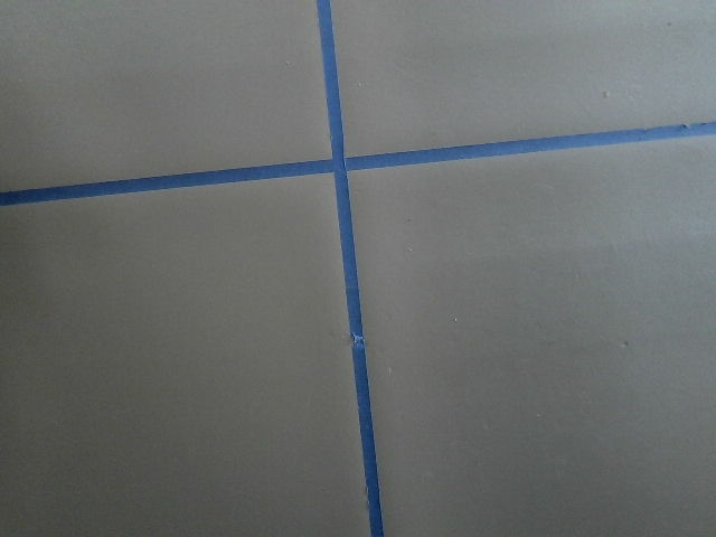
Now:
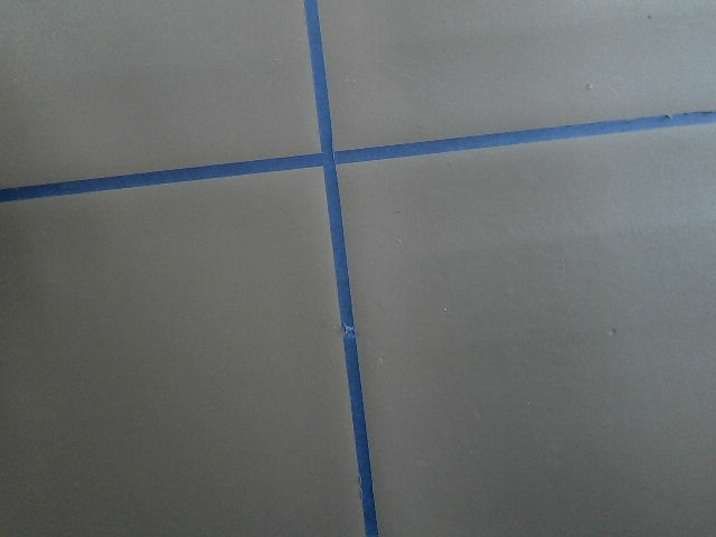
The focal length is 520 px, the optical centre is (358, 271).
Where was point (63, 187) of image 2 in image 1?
[68, 190]
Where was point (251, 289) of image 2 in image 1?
[258, 296]
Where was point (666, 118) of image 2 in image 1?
[683, 127]
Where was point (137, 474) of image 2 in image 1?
[141, 483]
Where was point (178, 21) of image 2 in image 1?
[187, 22]
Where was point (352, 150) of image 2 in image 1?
[363, 156]
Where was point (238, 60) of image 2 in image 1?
[248, 63]
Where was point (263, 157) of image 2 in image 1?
[272, 162]
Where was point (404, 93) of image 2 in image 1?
[417, 99]
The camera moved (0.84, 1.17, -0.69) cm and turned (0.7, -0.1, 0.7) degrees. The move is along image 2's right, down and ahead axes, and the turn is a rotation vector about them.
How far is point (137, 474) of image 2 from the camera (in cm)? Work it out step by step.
In image 1: (141, 483)
Lens distortion: small
Without the rotation = (141, 483) rotated by (-0.7, 0.1, -0.7) degrees = (144, 493)
Shift in y = 493 - 474 = 19 px
Pixels from centre = 493 - 271 = 222 px
Depth = (focal length * move down - pixels from centre * move ahead) / shift = (520 * 1.17 - 222 * (-0.69)) / 19 = (608.4 - (-153.18)) / 19 = 761.58 / 19 = 40.1 cm
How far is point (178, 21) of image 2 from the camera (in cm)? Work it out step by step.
In image 1: (187, 22)
Lens distortion: small
Without the rotation = (187, 22) rotated by (-0.7, 0.1, -0.7) degrees = (186, 32)
Shift in y = 32 - 21 = 11 px
Pixels from centre = 32 - 271 = -239 px
Depth = (focal length * move down - pixels from centre * move ahead) / shift = (520 * 1.17 - (-239) * (-0.69)) / 11 = (608.4 - 164.91) / 11 = 443.49 / 11 = 40.3 cm
